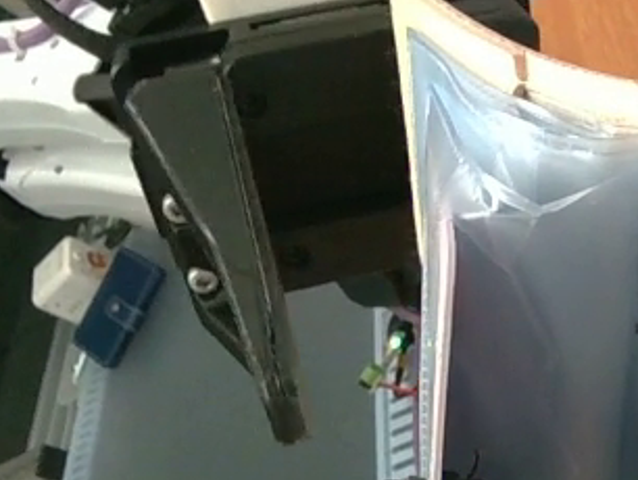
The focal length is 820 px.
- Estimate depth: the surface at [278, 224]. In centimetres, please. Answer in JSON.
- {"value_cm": 20.5}
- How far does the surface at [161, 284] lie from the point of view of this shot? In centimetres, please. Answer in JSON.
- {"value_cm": 80.8}
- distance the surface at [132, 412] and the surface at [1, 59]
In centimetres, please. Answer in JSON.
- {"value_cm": 41.6}
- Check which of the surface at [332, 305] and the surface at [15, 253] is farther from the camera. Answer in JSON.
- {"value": "surface at [15, 253]"}
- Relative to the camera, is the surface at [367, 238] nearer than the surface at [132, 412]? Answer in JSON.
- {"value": true}
